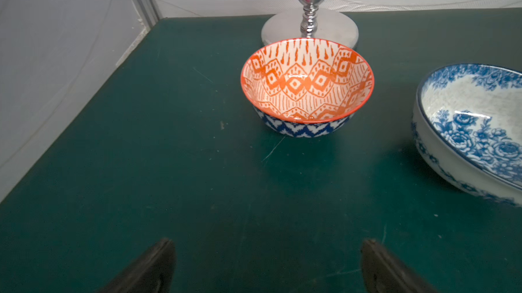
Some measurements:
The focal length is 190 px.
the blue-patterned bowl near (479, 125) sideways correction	Right: 20.0 cm.
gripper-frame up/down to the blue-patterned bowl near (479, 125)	Up: 1.8 cm.
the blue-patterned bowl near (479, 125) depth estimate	18.3 cm.
